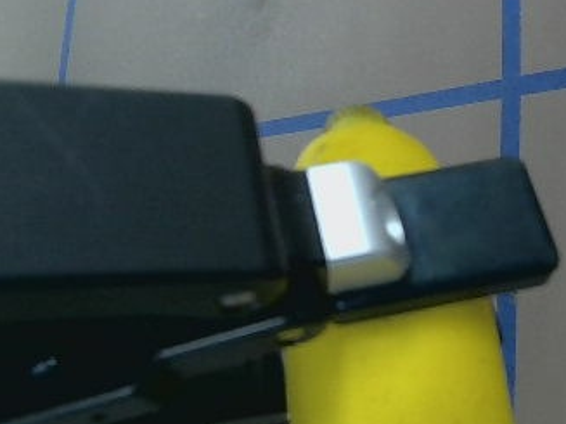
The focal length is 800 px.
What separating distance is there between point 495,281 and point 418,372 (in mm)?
18

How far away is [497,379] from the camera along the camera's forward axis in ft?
0.395

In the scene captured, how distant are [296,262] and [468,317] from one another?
0.031 meters

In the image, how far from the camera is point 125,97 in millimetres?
97

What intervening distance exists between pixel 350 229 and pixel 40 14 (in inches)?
25.46

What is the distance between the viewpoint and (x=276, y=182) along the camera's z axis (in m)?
0.116

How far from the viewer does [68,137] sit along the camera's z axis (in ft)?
0.301

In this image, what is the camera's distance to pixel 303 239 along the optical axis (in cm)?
11.2

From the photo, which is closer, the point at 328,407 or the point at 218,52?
the point at 328,407

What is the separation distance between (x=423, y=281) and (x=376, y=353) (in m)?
0.014

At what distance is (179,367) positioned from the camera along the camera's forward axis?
116 mm

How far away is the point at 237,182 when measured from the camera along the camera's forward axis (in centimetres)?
9.7

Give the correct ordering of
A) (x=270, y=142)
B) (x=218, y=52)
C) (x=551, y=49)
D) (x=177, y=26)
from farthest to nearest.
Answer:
(x=177, y=26), (x=218, y=52), (x=270, y=142), (x=551, y=49)

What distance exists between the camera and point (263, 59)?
50.2cm

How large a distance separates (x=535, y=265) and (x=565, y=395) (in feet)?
0.822

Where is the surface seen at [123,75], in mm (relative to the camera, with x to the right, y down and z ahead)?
(-117, -101, 602)

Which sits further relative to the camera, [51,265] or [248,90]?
[248,90]

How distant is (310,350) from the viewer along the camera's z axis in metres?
0.126

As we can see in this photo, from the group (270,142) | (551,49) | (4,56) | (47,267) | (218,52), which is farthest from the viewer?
(4,56)

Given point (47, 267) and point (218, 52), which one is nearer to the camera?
point (47, 267)

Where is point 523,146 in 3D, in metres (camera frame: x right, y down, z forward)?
(0.114, -0.031, 0.369)

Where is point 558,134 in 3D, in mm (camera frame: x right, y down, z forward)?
(127, -36, 359)

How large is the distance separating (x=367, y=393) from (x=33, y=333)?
0.155ft
